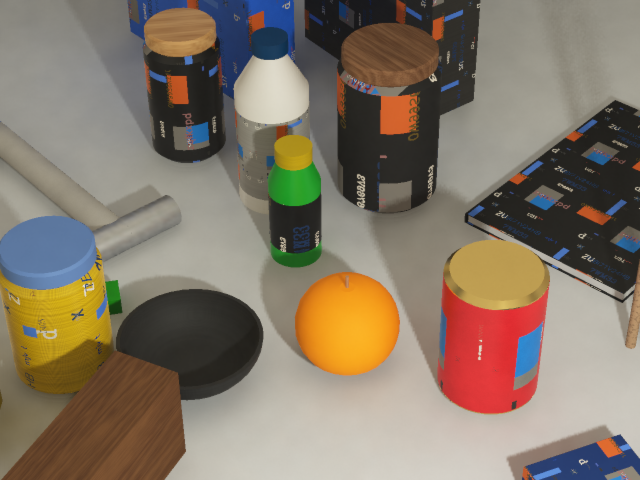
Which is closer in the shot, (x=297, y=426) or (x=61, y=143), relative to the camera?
(x=297, y=426)

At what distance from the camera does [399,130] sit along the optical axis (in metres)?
1.16

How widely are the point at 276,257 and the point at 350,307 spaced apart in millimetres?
159

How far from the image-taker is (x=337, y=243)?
119.0cm

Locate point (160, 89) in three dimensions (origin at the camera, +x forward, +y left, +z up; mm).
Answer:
(1230, 138, 130)

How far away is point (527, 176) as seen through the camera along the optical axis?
124.3 centimetres

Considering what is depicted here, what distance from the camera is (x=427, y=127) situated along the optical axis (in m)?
1.17

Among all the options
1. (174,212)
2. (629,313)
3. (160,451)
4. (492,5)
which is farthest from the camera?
(492,5)

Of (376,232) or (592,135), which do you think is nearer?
(376,232)

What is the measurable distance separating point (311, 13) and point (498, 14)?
203mm

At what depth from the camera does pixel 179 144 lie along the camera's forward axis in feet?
4.14

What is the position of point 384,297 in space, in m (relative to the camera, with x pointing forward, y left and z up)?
(1.040, -0.047, -0.042)

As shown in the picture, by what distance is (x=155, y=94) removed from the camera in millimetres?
1239

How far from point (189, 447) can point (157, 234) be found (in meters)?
0.24

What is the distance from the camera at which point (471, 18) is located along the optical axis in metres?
1.29

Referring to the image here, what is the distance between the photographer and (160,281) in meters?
1.15

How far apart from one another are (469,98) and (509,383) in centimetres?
41.2

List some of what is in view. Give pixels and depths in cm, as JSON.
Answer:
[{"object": "can", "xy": [492, 326], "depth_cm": 97.5}, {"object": "book", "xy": [578, 204], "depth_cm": 121.1}]
